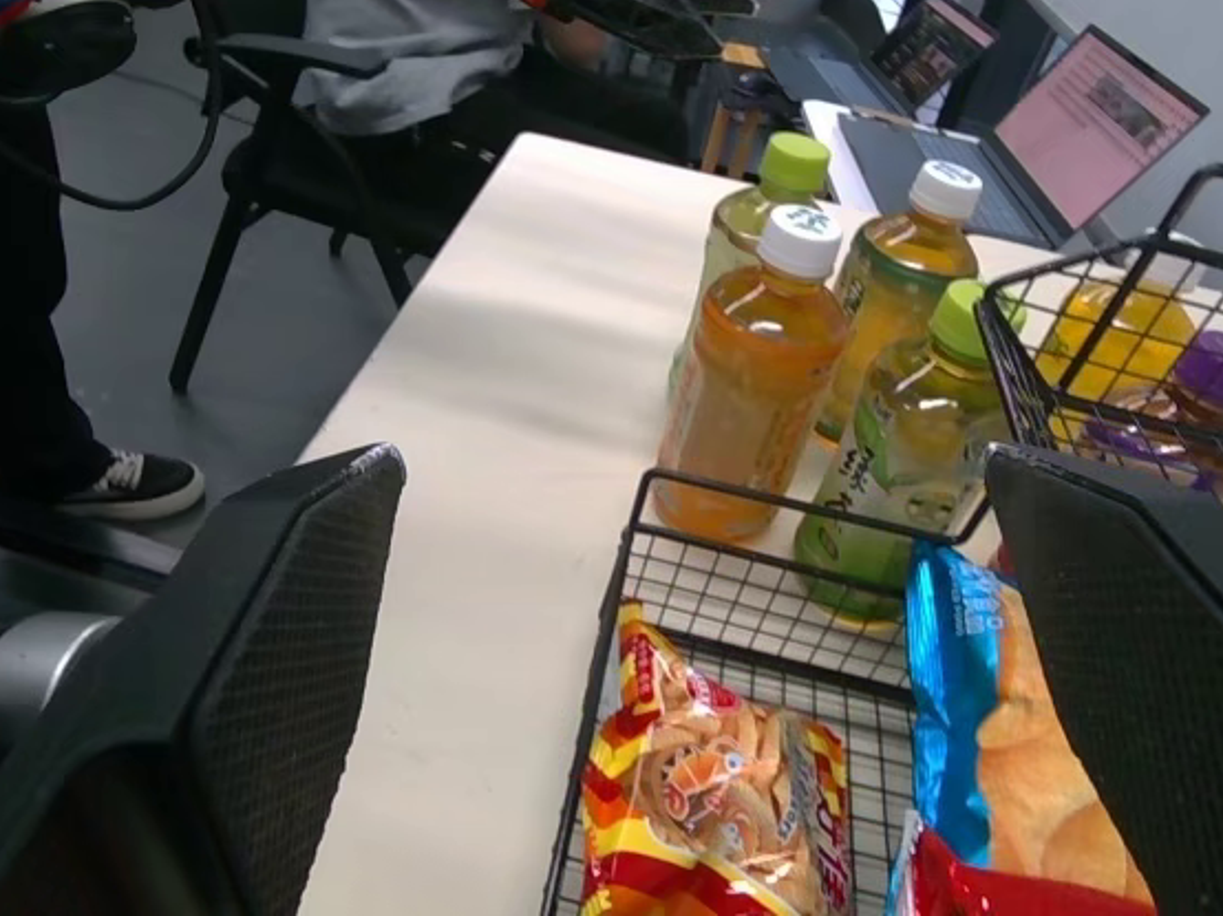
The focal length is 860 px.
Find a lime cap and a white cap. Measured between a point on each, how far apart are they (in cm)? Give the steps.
Lime cap: pixel (793, 160), depth ≈ 36.7 cm
White cap: pixel (798, 243), depth ≈ 31.6 cm
Offset in the image plane ≈ 4.6 cm
Depth offset = 36.7 - 31.6 = 5.1 cm
Straight-line distance = √(offset in the image plane² + depth offset²) = √(4.6² + 5.1²) = 6.9 cm
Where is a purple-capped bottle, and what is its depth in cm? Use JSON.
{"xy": [1219, 376], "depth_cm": 31.1}
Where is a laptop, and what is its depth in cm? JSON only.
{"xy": [1102, 115], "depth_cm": 109.2}
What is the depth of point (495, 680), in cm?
32.3
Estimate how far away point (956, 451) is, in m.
0.315
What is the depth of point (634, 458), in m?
0.434
